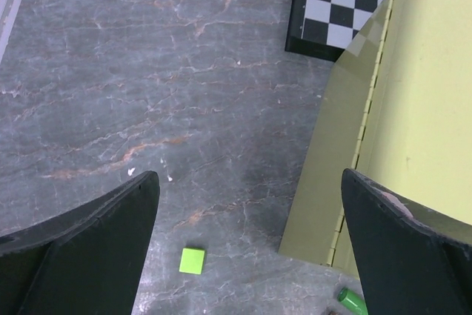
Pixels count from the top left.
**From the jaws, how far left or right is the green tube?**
right by 11.5 centimetres

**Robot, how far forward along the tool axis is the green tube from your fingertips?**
around 0.9 centimetres

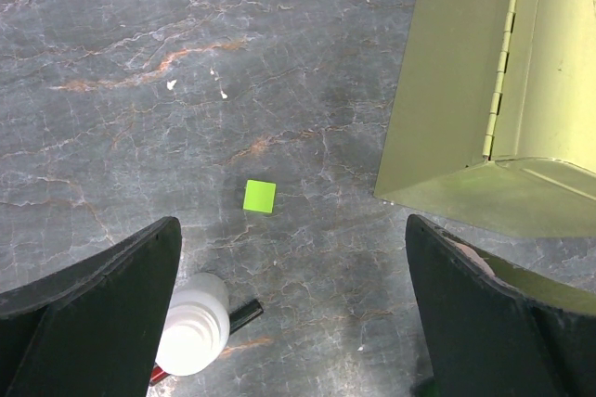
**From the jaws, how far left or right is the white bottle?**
left by 4.7 centimetres

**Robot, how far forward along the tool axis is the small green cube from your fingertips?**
around 11.8 centimetres

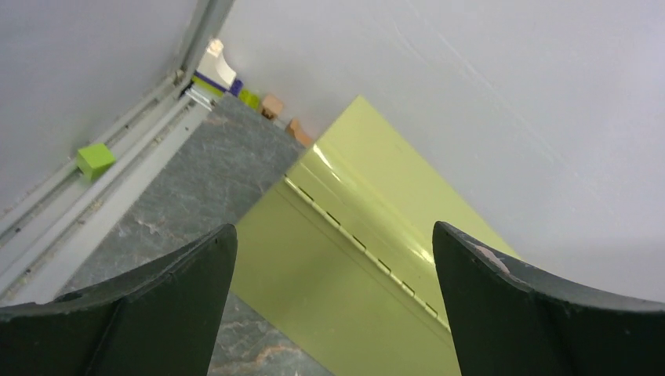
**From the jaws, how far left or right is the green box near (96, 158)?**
left by 24.7 centimetres

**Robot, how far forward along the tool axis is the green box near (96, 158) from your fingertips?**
around 16.6 centimetres

